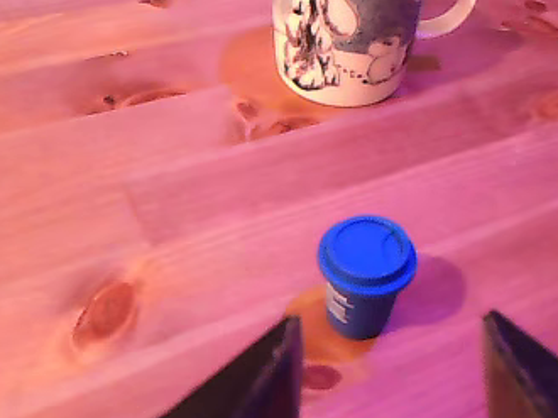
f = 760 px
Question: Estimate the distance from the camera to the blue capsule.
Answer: Close to 0.268 metres.

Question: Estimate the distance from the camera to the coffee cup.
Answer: Close to 0.354 metres.

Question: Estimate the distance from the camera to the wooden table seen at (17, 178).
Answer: Close to 0.341 metres.

